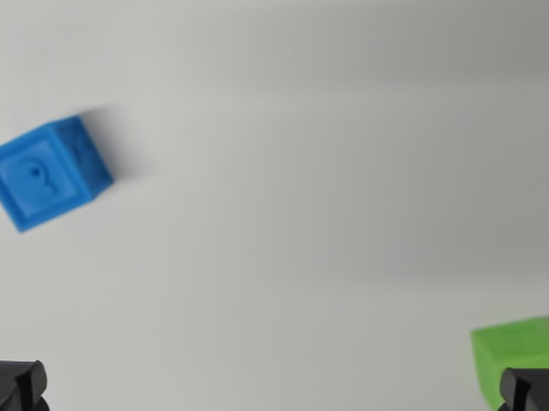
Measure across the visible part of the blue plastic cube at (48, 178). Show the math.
Real size ~ 5.2 cm
Opposite edges: (26, 134), (65, 211)
Size in the image = sqrt((65 - 26)**2 + (211 - 134)**2) = 86 px
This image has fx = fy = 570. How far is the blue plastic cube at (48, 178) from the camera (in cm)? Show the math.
Distance = focal length * real size / size in the image = 570 * 5.2 / 86 = 34.5 cm
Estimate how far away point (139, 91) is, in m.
0.394
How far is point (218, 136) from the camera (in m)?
0.402
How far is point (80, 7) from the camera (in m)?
0.380
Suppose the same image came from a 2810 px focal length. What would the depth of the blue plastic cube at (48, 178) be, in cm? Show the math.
Distance = focal length * real size / size in the image = 2810 * 5.2 / 86 = 169.9 cm
